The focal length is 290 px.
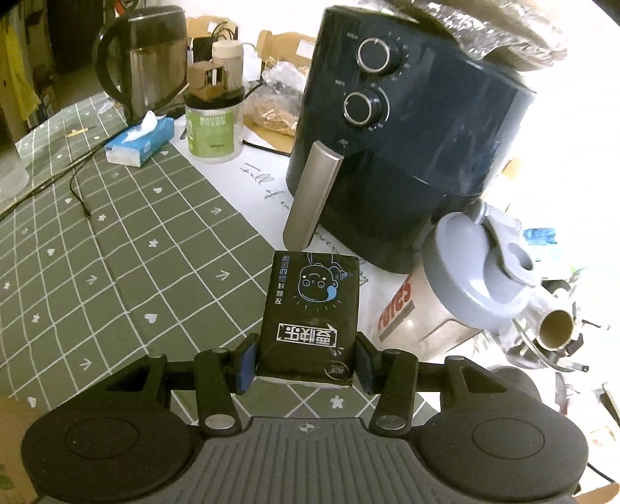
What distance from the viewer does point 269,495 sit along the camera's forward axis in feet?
0.122

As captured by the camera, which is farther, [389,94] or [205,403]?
[389,94]

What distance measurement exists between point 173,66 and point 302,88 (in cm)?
26.4

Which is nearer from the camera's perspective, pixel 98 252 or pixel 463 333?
pixel 463 333

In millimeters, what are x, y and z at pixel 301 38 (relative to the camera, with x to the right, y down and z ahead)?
(-13, -620, 604)

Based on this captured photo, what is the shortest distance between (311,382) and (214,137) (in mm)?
391

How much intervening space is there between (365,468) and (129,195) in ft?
1.462

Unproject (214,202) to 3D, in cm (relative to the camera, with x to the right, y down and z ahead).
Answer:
(-12.6, -9.0, 38.1)

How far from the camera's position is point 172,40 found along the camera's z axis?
0.368 metres

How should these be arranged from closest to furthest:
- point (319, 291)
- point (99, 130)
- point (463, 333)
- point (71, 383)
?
point (319, 291), point (463, 333), point (71, 383), point (99, 130)

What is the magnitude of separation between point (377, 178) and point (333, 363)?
0.194m

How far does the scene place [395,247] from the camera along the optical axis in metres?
0.310

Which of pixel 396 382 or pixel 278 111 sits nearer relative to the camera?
pixel 396 382

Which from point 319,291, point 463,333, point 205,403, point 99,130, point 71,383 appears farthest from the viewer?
point 99,130

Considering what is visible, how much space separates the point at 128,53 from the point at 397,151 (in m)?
0.509

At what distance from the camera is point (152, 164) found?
41.1cm

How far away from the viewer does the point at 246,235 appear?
14.04 inches

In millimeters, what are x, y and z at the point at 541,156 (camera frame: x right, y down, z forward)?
(413, -198, 357)

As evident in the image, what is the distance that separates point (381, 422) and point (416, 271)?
163 mm

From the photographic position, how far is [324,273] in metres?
0.151

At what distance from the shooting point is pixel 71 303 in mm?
258

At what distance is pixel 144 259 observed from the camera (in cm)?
31.1

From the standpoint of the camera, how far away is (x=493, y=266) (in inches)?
5.66
